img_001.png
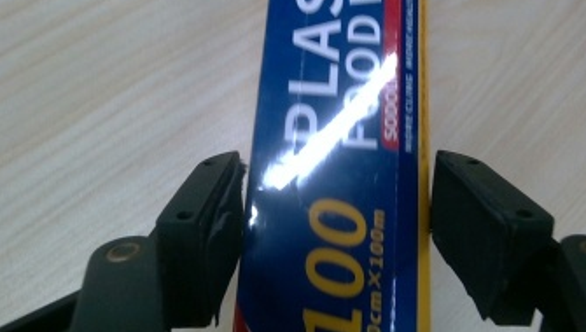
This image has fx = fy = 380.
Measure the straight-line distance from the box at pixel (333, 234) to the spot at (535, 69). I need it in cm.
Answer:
15.6 cm
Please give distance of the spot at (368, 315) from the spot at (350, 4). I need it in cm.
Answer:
7.6 cm
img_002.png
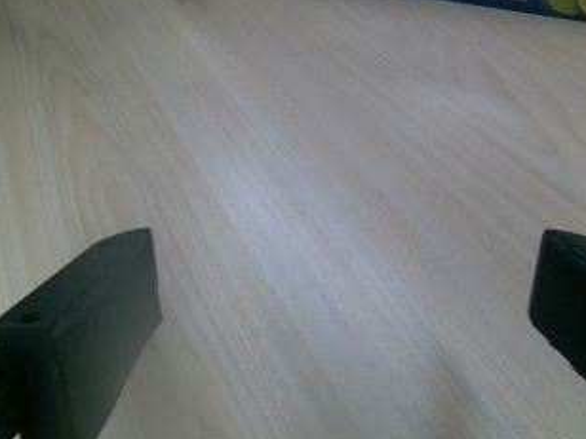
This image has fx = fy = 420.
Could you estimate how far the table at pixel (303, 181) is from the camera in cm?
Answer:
17.2 cm
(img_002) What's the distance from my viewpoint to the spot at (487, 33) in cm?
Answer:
21.5 cm
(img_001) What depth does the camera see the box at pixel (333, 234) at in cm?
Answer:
8.4 cm
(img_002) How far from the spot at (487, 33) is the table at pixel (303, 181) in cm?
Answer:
13.7 cm
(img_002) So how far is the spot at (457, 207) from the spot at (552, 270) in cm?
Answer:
8.2 cm
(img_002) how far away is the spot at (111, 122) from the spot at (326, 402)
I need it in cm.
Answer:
15.8 cm
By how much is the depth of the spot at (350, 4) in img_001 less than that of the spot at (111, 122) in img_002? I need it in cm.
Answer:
10.1 cm
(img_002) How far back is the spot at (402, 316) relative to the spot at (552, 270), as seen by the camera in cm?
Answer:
5.8 cm
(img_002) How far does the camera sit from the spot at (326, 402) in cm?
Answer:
12.6 cm
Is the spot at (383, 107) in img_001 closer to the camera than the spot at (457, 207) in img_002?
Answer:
yes
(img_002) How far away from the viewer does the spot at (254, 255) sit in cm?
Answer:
15.5 cm
